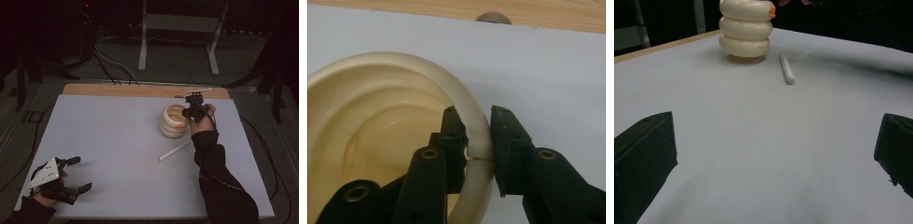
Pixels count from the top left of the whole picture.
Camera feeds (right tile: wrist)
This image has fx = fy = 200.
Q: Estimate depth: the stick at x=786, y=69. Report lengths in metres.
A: Roughly 0.370 metres.
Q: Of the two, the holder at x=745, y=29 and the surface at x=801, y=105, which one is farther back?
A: Farther: the holder at x=745, y=29
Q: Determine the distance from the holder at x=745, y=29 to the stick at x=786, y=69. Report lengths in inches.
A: My estimate is 4.1 inches.
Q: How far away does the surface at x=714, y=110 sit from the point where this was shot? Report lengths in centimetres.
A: 26.8 centimetres, roughly.
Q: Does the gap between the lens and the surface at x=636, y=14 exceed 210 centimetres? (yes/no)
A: no
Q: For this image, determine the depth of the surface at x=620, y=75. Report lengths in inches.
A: It's about 13.3 inches away.
